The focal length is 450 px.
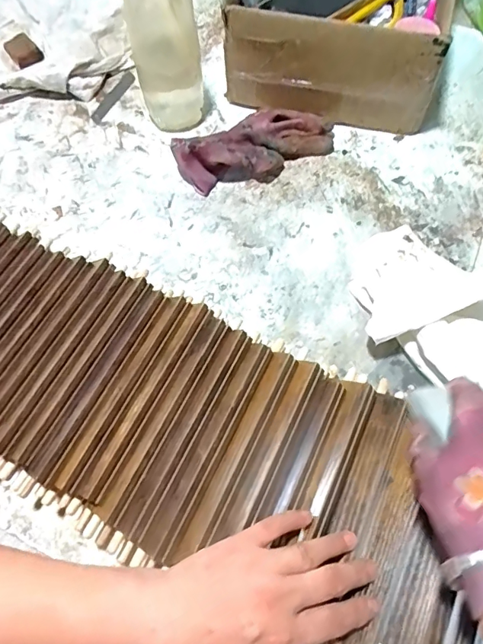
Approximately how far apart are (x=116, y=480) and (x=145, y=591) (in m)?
0.087

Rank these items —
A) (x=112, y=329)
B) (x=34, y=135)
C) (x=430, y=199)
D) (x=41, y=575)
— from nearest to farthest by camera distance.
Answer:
(x=41, y=575)
(x=112, y=329)
(x=430, y=199)
(x=34, y=135)

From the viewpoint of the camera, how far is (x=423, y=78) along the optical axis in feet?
1.608

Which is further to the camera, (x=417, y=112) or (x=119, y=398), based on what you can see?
(x=417, y=112)

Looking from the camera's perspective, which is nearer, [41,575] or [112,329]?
[41,575]

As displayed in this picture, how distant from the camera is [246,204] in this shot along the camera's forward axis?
0.521 metres

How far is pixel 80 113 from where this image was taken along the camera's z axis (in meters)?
0.594

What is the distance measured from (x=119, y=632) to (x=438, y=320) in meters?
0.349

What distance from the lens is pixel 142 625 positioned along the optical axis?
267mm

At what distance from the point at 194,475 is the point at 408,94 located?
1.583 feet

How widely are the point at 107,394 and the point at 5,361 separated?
0.099 meters

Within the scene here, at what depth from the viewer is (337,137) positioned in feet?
1.818

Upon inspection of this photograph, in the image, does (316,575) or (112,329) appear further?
(112,329)

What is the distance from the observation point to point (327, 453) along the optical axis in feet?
1.186

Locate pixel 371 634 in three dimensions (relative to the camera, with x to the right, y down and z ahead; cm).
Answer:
(9.0, 21.7, 31.1)

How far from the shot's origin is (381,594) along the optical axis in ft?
1.052

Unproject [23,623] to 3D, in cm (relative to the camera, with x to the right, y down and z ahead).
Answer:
(-12.6, 17.4, 25.8)

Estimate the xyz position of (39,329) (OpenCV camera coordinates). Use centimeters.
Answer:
(-18.2, 0.7, 40.2)

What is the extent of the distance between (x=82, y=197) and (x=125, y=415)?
0.962 ft

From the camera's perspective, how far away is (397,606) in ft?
1.064

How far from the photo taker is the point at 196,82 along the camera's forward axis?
0.541 metres

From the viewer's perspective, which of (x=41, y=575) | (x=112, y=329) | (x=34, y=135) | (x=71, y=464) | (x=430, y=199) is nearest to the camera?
(x=41, y=575)

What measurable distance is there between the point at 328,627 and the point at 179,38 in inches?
21.66
